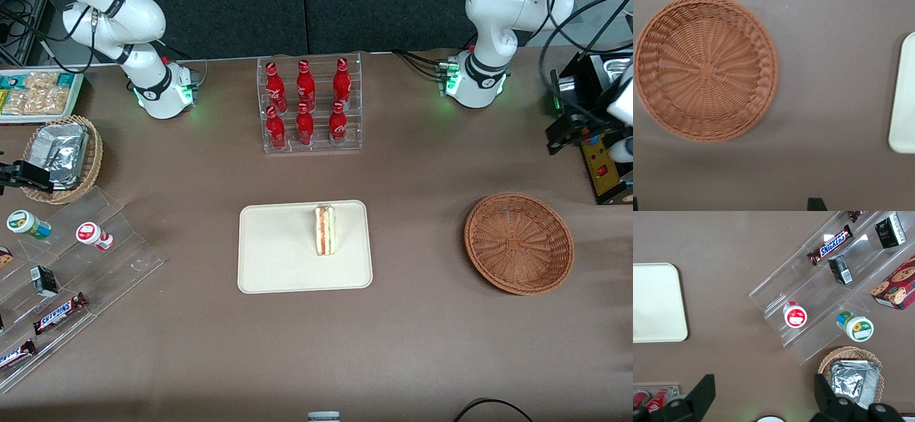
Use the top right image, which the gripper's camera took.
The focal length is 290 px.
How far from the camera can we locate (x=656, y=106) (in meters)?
0.59

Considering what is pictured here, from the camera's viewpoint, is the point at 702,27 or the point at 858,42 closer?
the point at 702,27

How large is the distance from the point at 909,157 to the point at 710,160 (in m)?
0.46

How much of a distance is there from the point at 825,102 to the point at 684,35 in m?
0.34

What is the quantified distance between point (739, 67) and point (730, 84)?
0.135 feet

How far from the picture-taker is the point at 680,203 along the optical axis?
674 millimetres

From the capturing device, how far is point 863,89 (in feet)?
2.12

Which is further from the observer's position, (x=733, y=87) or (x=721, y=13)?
(x=733, y=87)

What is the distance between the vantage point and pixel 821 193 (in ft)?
2.27

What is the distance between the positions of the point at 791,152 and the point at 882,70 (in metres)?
0.27

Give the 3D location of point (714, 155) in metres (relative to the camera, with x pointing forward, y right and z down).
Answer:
(0.655, -0.139, 0.117)

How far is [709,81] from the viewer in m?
0.61

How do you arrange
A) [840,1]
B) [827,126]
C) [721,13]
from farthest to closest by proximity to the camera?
[827,126] > [840,1] > [721,13]

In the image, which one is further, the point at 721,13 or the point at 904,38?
the point at 904,38

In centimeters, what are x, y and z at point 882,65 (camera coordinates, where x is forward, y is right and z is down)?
(63.9, 23.0, -8.5)

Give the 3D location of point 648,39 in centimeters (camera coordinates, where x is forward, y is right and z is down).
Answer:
(55.5, -25.0, -13.2)

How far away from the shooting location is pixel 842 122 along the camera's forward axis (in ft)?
2.16

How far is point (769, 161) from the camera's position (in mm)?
666

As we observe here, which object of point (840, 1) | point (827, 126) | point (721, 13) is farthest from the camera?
point (827, 126)

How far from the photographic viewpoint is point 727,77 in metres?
0.61

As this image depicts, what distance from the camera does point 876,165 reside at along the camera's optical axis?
68.5 centimetres

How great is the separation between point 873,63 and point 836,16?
12.8 cm

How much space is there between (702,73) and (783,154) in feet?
0.84
